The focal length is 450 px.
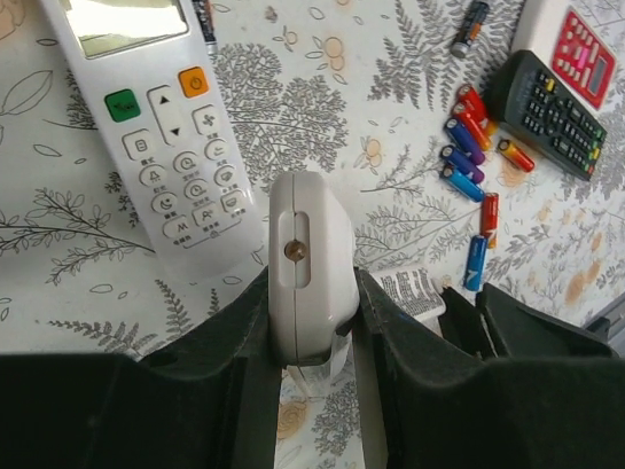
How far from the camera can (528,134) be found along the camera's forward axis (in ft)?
0.975

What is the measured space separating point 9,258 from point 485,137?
0.880 feet

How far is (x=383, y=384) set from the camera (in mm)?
69

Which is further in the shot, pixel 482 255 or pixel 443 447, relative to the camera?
pixel 482 255

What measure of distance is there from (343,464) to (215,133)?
25.9 centimetres

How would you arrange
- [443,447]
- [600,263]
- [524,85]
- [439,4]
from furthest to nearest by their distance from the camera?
[600,263], [524,85], [439,4], [443,447]

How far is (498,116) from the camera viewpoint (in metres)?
0.279

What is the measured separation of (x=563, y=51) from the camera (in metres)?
0.303

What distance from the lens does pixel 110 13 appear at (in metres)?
0.143

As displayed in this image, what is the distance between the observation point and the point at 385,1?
0.747 ft

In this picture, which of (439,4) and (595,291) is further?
(595,291)

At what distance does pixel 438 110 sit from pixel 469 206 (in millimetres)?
82

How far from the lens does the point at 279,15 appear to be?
0.197 meters

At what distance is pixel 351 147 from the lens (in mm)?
242

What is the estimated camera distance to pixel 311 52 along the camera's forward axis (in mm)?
211

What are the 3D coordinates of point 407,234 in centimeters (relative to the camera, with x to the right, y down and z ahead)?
(6.2, 0.0, 29.0)

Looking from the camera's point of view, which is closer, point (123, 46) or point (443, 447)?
point (443, 447)

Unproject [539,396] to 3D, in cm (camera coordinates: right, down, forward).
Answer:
(1.6, 1.1, 3.1)

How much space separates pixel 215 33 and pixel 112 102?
5.8 cm

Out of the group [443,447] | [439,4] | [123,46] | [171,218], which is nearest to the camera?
[443,447]

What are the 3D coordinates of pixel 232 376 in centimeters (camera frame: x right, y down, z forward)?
(-1.2, 2.2, 6.9)

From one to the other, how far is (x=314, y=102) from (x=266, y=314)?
0.143 metres

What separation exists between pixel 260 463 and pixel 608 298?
1.942 ft
